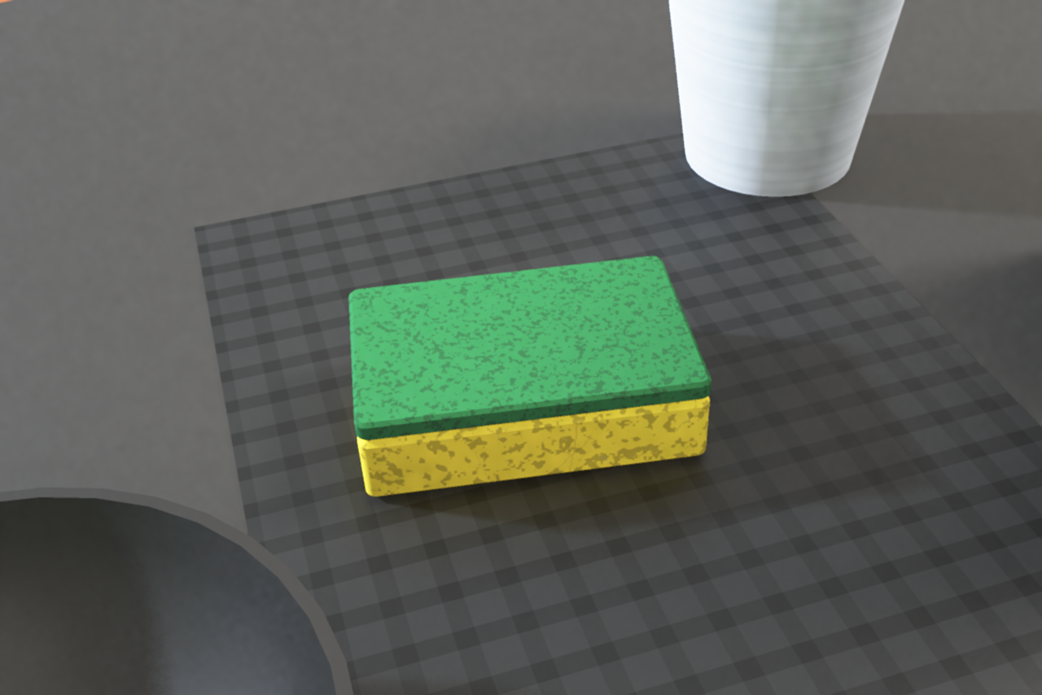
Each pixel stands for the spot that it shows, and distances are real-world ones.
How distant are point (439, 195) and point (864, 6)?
15.9 cm

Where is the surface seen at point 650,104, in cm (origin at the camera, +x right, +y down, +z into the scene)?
(5.3, -9.9, 47.9)

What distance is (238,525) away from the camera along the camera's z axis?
1.007 feet

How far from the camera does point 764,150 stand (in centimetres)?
40.7

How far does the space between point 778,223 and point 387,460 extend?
0.583ft

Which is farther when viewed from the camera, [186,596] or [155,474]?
[155,474]

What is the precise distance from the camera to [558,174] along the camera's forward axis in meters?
0.439

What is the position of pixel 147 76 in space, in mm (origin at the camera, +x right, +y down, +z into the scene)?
(-165, -119, 518)

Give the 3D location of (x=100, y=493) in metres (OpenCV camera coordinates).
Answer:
(-0.092, 0.032, 0.257)

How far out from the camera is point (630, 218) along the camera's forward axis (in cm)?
41.3

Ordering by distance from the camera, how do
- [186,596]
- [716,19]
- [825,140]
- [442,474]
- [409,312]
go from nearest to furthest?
[186,596] < [442,474] < [409,312] < [716,19] < [825,140]

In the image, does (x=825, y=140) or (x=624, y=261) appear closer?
(x=624, y=261)

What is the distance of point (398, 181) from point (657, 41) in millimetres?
157

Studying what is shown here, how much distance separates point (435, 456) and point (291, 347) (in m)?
0.083

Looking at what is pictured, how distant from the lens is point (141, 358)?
36.3 cm

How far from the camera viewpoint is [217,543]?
248 mm

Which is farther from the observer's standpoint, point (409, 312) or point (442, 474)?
point (409, 312)

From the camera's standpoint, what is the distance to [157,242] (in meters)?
0.413

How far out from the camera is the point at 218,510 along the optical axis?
311 millimetres

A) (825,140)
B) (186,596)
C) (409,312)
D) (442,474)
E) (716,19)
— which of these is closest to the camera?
(186,596)

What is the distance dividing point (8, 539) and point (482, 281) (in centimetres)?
14.4

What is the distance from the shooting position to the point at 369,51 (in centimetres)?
52.9
